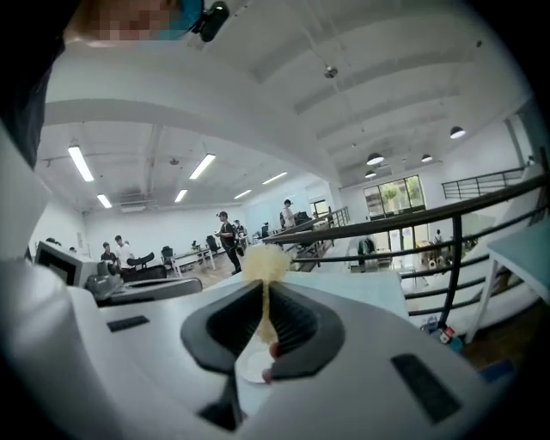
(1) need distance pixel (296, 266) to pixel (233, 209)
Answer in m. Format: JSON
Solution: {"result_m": 4.55}
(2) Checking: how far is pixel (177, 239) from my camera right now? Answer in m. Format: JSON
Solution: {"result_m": 4.40}
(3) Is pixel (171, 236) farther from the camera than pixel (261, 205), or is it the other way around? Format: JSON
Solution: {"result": "pixel (261, 205)"}
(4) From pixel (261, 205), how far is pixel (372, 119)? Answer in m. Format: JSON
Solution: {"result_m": 5.16}
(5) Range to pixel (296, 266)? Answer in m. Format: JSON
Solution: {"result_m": 1.86}
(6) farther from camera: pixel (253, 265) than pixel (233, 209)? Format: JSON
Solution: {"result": false}
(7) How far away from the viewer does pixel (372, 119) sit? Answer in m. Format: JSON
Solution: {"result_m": 2.64}
